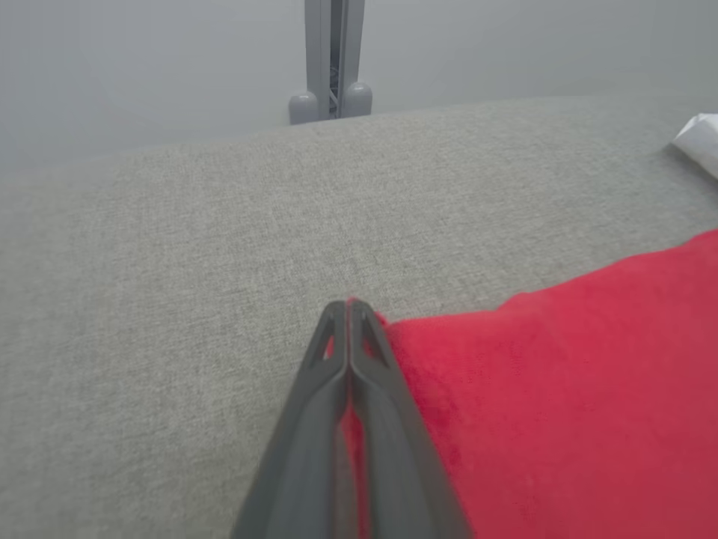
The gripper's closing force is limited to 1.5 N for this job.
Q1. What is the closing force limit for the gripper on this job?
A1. The closing force is limited to 1.5 N.

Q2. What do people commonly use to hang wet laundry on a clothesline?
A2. Clothespins

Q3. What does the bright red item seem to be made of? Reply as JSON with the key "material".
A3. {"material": "fabric"}

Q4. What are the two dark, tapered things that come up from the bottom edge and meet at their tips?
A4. Gripper fingers

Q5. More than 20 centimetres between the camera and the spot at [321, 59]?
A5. Yep

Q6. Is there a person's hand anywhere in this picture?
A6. No, none in view.

